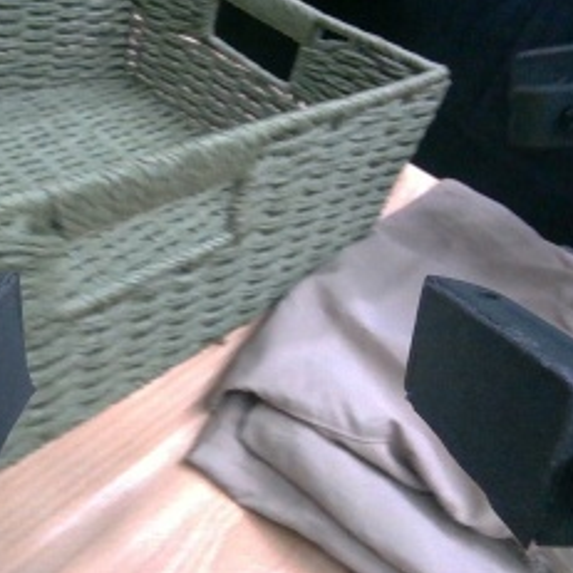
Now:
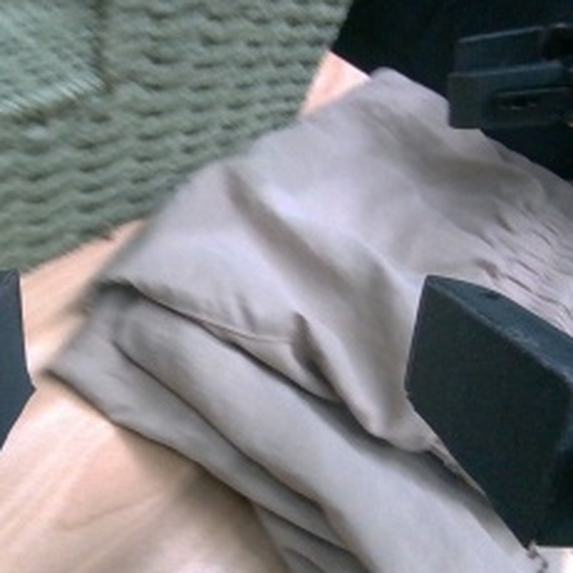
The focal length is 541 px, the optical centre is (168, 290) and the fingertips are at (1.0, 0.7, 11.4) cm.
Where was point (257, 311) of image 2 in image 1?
[360, 418]
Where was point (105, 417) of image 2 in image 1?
[234, 501]
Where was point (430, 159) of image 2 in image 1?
[494, 264]
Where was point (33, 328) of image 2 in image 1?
[170, 423]
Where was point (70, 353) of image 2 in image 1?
[203, 446]
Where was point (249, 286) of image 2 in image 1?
[351, 395]
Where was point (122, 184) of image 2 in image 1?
[236, 302]
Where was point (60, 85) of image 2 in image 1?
[205, 243]
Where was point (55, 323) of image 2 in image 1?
[187, 419]
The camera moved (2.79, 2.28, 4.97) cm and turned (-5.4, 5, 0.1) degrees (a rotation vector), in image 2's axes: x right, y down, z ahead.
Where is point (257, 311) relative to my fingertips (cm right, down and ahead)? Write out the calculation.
In image 1: (360, 418)
Lens distortion: small
Without the rotation = (360, 418) rotated by (5.4, -5, -0.1) degrees = (306, 362)
Parallax in y = 362 - 311 = 51 px
Pixels from centre = 362 - 290 = 72 px
Depth = (focal length * move down - pixels from centre * move ahead) / parallax = (541 * 2.28 - 72 * 4.97) / 51 = (1233.48 - 357.84) / 51 = 875.64 / 51 = 17.2 cm
Right of the camera = (x - centre x) * depth / focal length = (257 - 168) * 17.2 / 541 = 2.8 cm
Down from the camera = (y - centre y) * depth / focal length = (311 - 290) * 17.2 / 541 = 0.7 cm
From the fingertips = (right, down, depth) - fingertips = (2.8, 0.7, 17.2) - (1.0, 0.7, 11.4) = (1.8, 0.0, 5.8) cm
Would the fingertips close on that exact spot? no
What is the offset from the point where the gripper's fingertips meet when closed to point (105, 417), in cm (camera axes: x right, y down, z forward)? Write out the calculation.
In image 1: (234, 501)
Lens distortion: small
Without the rotation = (234, 501) rotated by (5.4, -5, -0.1) degrees = (185, 443)
Parallax in x = 185 - 105 = 80 px
Pixels from centre = 185 - 168 = 17 px
Depth = (focal length * move right - pixels from centre * move ahead) / parallax = (541 * 2.79 - 17 * 4.97) / 80 = (1509.39 - 84.49) / 80 = 1424.9 / 80 = 17.8 cm
Right of the camera = (x - centre x) * depth / focal length = (105 - 168) * 17.8 / 541 = -2.1 cm
Down from the camera = (y - centre y) * depth / focal length = (417 - 290) * 17.8 / 541 = 4.2 cm
From the fingertips = (right, down, depth) - fingertips = (-2.1, 4.2, 17.8) - (1.0, 0.7, 11.4) = (-3.1, 3.5, 6.4) cm
Would the fingertips close on that exact spot? no
